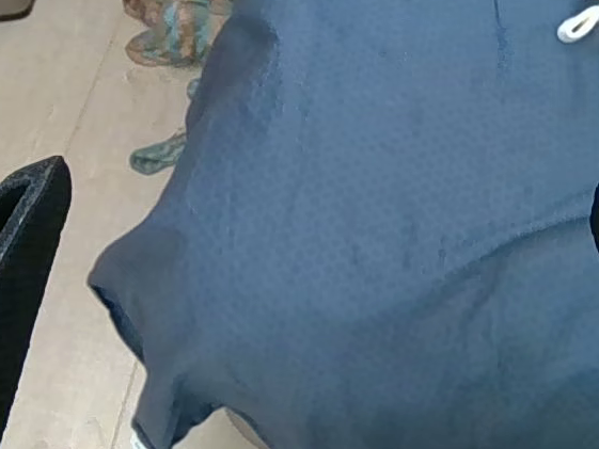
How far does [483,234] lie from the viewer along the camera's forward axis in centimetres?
41.5

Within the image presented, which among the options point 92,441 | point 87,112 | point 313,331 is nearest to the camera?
point 313,331

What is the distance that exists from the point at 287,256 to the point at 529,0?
0.26 m

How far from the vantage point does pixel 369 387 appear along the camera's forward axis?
0.41 metres

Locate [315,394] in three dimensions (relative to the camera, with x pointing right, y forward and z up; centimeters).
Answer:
(0.8, 41.0, -10.0)

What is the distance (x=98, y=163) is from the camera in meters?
0.96

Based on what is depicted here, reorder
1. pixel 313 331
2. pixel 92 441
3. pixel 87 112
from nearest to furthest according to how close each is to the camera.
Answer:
pixel 313 331 → pixel 92 441 → pixel 87 112

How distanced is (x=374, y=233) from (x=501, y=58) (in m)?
0.16

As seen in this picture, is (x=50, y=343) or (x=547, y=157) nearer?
(x=547, y=157)

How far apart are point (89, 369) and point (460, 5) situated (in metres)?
0.63

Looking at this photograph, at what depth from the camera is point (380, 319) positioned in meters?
0.40

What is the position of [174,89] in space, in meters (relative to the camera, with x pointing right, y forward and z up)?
(-0.188, 1.009, 0.200)

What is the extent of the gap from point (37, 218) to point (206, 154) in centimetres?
32.0

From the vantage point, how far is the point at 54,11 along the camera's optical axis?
3.449 ft

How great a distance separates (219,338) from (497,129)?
0.710ft

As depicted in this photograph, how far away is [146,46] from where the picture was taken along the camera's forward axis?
1.02 metres

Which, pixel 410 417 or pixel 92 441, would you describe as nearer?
pixel 410 417

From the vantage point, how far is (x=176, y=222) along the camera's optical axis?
16.35 inches

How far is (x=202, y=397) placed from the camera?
0.45 meters

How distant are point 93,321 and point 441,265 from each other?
1.954 feet

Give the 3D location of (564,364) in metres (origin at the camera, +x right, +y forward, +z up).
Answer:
(0.153, 0.410, -0.082)

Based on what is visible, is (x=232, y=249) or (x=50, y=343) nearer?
(x=232, y=249)

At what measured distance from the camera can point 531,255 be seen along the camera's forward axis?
0.42 m
